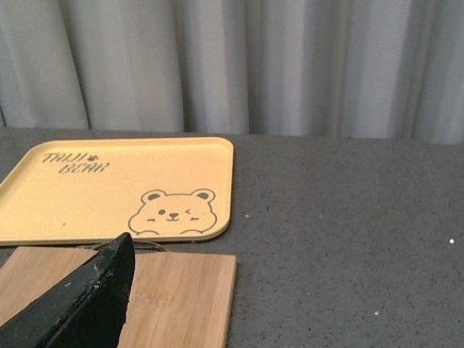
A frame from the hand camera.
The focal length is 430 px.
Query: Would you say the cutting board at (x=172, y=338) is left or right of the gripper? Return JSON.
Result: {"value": "left"}
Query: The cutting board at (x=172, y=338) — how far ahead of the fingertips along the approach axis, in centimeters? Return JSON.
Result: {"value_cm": 15}
